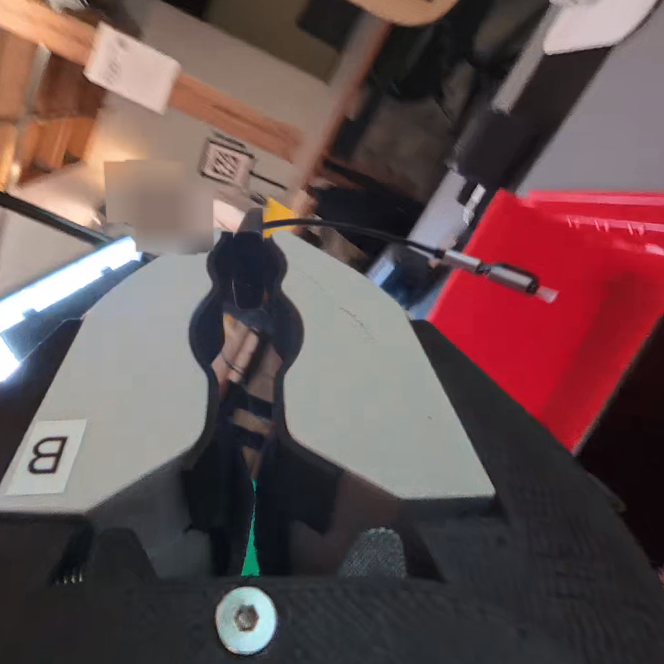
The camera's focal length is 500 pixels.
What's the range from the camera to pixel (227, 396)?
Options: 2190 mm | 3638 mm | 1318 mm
2190 mm
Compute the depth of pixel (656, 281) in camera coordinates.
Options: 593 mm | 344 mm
344 mm
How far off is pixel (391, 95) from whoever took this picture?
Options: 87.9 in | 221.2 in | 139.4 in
87.9 in
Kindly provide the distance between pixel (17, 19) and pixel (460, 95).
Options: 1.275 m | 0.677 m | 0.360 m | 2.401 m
2.401 m
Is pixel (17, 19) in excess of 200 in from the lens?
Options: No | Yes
No
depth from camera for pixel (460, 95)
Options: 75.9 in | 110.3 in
110.3 in
